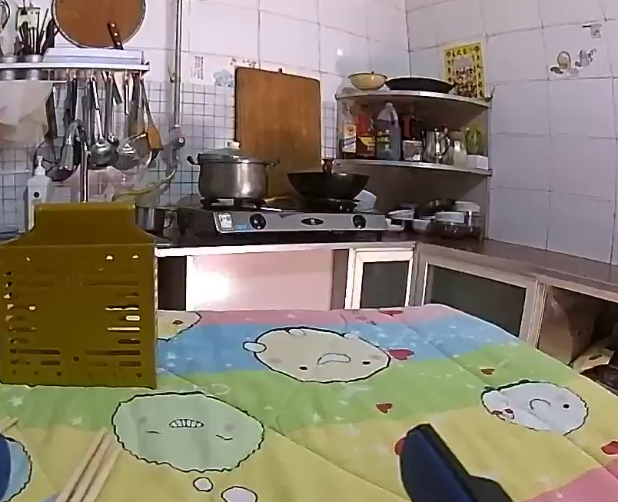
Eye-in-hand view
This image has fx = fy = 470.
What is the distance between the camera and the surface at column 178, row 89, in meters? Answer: The camera is 1.707 m from the surface at column 178, row 89.
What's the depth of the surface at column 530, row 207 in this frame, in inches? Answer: Roughly 77.1 in from the viewpoint.
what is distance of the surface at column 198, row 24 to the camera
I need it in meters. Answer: Its depth is about 1.789 m.
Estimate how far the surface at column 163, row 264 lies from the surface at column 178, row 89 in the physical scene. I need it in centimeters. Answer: 76.2 cm or so.
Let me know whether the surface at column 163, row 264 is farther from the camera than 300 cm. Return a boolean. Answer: False
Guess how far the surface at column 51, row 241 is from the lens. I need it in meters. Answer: The depth is 0.423 m.
